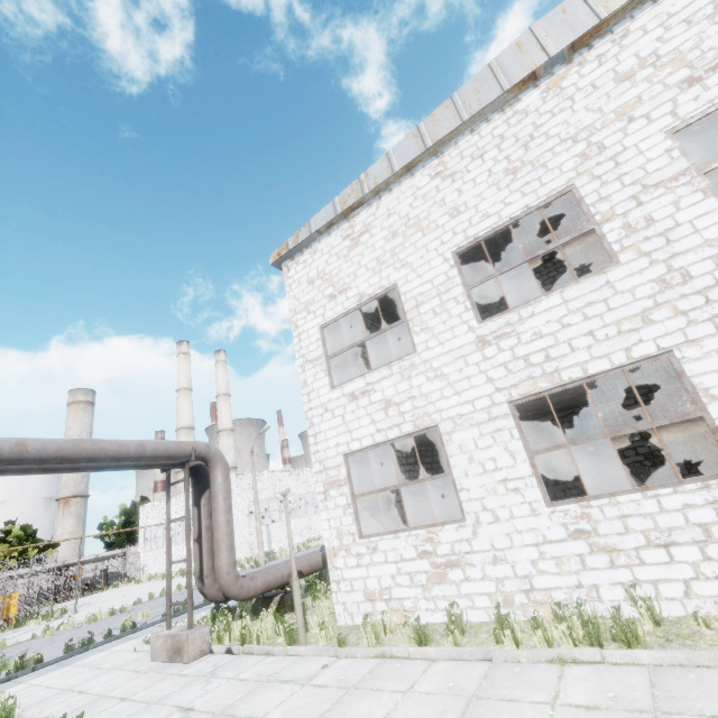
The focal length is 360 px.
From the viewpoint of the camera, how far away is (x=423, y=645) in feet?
21.4

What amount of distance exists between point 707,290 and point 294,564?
994 cm

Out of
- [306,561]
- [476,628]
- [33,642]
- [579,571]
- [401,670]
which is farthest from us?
[33,642]

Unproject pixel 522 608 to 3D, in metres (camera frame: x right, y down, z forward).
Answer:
(3.06, 4.68, 6.73)

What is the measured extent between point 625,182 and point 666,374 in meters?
7.66

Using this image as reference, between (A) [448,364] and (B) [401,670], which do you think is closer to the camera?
(B) [401,670]

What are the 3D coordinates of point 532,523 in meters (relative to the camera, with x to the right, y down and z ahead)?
(3.33, 3.16, 6.91)

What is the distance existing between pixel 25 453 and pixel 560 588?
35.9 feet

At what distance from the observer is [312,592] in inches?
466

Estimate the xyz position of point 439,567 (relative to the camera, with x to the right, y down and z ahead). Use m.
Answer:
(1.73, 4.48, 7.73)

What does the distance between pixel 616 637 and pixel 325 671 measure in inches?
187

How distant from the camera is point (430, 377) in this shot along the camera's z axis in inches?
343

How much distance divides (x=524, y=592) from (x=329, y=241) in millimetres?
10435

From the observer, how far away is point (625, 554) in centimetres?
605

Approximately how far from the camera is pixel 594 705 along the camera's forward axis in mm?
4023

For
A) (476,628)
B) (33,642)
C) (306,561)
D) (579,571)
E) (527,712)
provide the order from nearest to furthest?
1. (527,712)
2. (579,571)
3. (476,628)
4. (306,561)
5. (33,642)

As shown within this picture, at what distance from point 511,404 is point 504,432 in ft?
1.99

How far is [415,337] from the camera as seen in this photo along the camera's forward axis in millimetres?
9172

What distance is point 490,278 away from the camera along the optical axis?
839 cm

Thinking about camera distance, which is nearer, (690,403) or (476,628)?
(476,628)

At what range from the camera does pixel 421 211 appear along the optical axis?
9.85 metres

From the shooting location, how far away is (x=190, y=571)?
9.53 meters

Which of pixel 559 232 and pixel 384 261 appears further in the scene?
pixel 559 232
